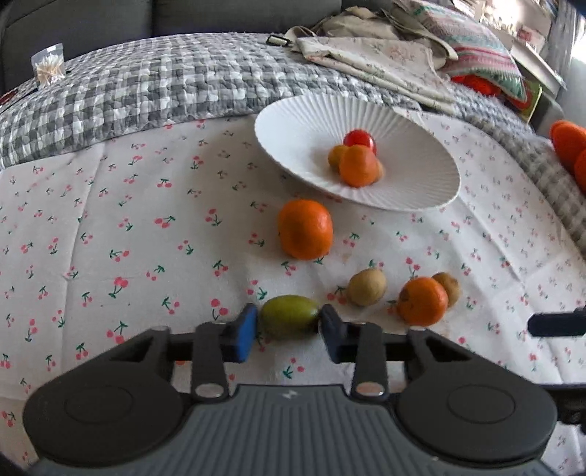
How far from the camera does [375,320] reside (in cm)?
17.4

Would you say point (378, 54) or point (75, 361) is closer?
point (75, 361)

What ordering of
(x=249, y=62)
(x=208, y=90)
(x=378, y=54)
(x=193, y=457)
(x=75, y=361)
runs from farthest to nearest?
(x=378, y=54) > (x=249, y=62) > (x=208, y=90) > (x=75, y=361) > (x=193, y=457)

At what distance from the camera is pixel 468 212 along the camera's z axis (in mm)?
262

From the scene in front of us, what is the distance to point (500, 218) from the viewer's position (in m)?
0.267

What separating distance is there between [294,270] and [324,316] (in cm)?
6.5

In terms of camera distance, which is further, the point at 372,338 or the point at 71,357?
the point at 71,357

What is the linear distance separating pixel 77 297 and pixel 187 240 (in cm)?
10.0

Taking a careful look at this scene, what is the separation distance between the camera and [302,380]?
0.473 ft

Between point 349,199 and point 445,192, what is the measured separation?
0.345 ft

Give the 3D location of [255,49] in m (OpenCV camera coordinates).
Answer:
(-0.060, -0.343, 0.385)

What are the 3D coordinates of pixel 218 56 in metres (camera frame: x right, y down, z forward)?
(-0.105, -0.282, 0.323)

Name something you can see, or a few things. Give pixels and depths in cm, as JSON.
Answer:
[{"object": "small green fruit", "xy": [290, 316], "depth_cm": 14.8}, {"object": "large mandarin", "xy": [305, 229], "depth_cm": 17.7}, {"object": "grey checked blanket", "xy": [147, 84], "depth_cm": 27.3}, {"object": "small mandarin", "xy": [422, 301], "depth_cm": 15.9}, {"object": "orange mandarin", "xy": [358, 166], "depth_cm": 21.7}, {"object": "cherry-print cloth", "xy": [110, 227], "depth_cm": 19.6}]

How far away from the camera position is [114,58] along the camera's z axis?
37.2 cm

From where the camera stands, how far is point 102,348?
0.450 ft

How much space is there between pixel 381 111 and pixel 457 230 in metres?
0.180

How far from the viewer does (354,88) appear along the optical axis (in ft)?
1.169

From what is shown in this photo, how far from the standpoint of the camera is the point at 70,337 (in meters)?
0.135
